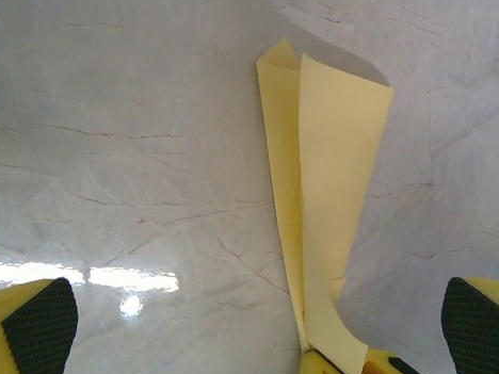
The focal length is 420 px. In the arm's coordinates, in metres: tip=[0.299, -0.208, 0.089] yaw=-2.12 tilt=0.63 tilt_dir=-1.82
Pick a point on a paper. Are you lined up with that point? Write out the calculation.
Paper: at (325, 114)
Where the gripper would land if lowered straight down: (142, 196)
Gap right in the image ≈ 0.084 m
Gap up in the image ≈ 0.020 m
Image right, in the arm's axes = (cos(yaw), sin(yaw)) = (cos(-2.12), sin(-2.12)) = (-0.522, -0.853)
Image up, in the arm's axes = (-sin(yaw), cos(yaw)) = (0.853, -0.522)
Move = gap right * image right + gap up * image up = 0.084 * (-0.522, -0.853) + 0.020 * (0.853, -0.522) = (-0.027, -0.082) m
Goal = tip + move = (0.299, -0.208) + (-0.027, -0.082) = (0.272, -0.290) m
Distance to move = sqrt((-0.027)^2 + (-0.082)^2) = 0.086 m
Lined up (within 0.02 m)? 0.086 >= 0.02, so no
